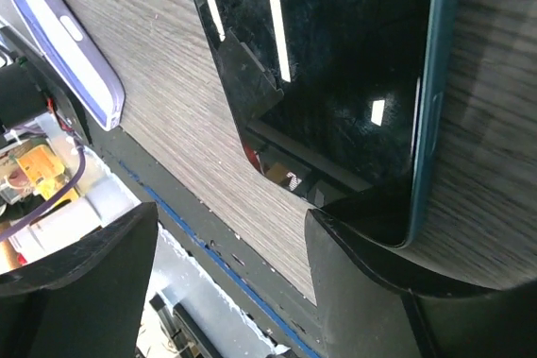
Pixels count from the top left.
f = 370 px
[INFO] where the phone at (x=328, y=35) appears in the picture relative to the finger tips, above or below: above
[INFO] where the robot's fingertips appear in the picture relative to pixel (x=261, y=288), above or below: above
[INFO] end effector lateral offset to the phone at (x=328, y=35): right 0.024 m
